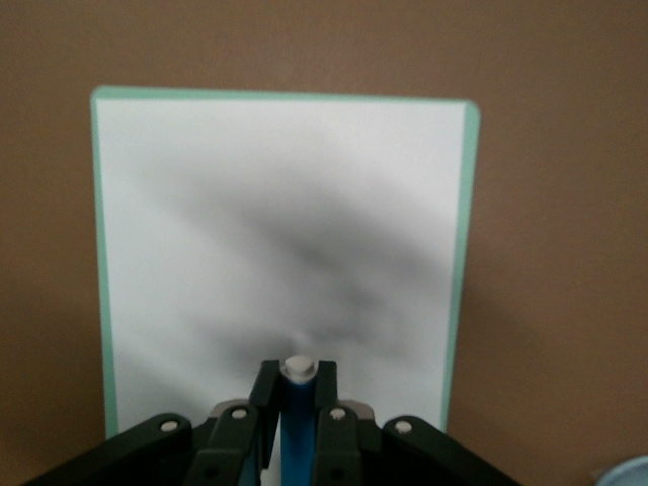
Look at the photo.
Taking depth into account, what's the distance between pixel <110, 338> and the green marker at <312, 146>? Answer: Not in the image
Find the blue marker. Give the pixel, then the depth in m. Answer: <297, 425>, 0.145 metres
